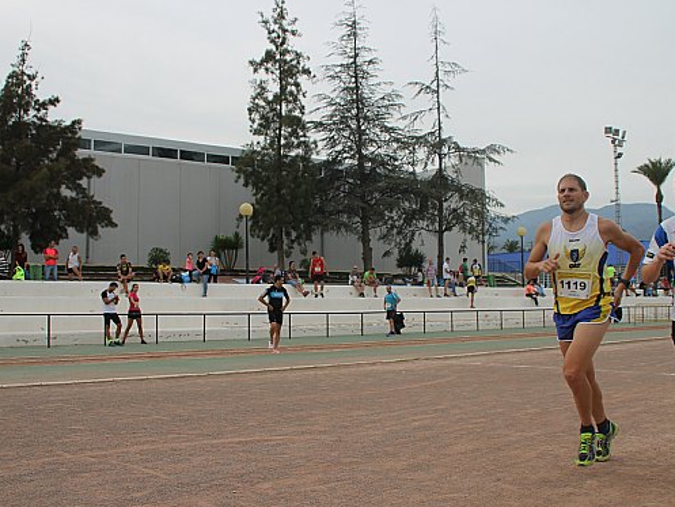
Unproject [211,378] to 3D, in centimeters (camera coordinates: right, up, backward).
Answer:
(-212, -210, -1289)

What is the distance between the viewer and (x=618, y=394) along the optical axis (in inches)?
382

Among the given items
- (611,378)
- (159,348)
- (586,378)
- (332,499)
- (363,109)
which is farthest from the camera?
(363,109)

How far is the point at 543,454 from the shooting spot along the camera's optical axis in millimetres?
5909

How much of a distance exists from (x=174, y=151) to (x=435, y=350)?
34.1 m

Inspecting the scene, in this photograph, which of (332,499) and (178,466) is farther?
(178,466)

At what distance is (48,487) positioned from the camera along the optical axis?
5104 mm

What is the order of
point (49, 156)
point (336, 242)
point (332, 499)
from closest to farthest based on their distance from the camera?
point (332, 499), point (49, 156), point (336, 242)

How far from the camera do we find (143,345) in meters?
21.5

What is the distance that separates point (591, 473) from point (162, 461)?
126 inches

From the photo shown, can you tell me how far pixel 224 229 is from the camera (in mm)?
50374

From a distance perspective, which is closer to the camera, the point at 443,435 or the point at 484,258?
the point at 443,435

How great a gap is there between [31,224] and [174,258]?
1347 cm

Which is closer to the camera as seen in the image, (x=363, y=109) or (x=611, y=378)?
(x=611, y=378)

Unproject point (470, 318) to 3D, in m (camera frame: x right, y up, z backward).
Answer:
(5.50, -2.69, -31.42)

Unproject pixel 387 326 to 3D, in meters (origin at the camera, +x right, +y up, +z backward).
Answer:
(1.92, -2.79, -29.08)

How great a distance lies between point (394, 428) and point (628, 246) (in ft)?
9.45

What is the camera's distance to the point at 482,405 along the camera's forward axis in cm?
890

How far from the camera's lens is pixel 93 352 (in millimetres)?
19073

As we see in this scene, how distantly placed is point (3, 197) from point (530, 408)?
31168mm

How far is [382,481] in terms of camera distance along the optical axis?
5.12 metres

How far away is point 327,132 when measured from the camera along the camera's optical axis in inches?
1831

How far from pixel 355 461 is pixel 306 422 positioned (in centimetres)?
211
